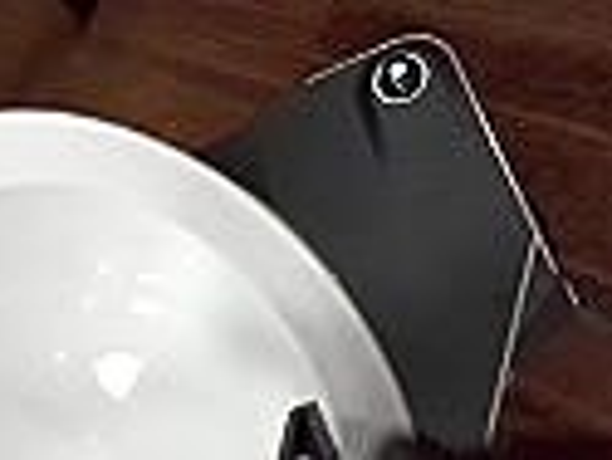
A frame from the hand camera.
point (492, 286) depth value - 39.7 cm
shallower of point (541, 139) and point (75, 266) - Point (75, 266)
foreground pick, point (389, 115) vs point (22, 173) - Point (22, 173)
point (51, 286) depth from viewpoint - 14.5 cm
point (22, 173)–point (472, 217) distance - 37.5 cm
sensor-to-point (472, 217) distance - 41.7 cm
point (51, 286) distance from point (492, 286) - 35.4 cm
